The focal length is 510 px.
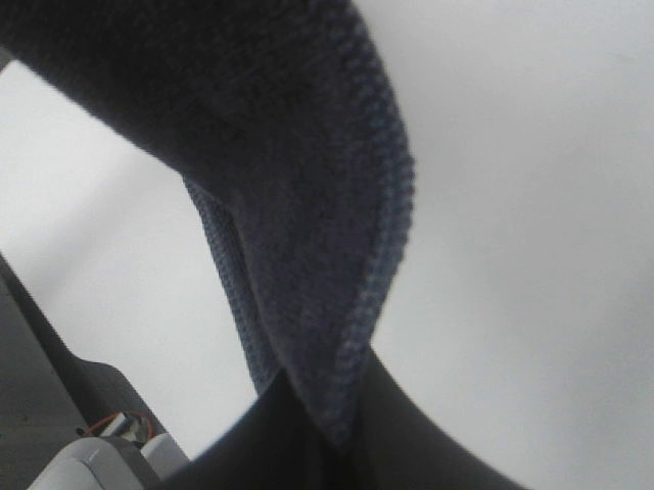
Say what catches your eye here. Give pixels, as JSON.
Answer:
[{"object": "towel", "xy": [308, 184]}]

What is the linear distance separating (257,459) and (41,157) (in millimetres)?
603

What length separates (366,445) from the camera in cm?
7.1

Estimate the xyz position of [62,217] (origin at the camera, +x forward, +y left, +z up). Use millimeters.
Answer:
(532, 273, 10)

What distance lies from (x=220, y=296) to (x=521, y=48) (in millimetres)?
327

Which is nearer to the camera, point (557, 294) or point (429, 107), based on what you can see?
point (557, 294)

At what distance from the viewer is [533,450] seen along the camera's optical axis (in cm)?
32.5

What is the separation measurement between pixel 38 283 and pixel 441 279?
394mm

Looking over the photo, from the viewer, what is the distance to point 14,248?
1.764 ft

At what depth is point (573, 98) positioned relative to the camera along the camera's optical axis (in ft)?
1.296

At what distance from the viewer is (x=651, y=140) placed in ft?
1.198

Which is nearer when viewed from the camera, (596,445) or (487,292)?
(596,445)

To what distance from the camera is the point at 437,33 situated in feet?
1.505

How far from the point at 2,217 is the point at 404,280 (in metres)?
0.448

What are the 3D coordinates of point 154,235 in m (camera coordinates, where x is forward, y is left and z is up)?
(0.484, 0.163, -0.008)

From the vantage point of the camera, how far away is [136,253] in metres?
0.485

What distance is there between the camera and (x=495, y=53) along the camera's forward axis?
0.432m

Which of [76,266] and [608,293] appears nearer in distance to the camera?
[608,293]
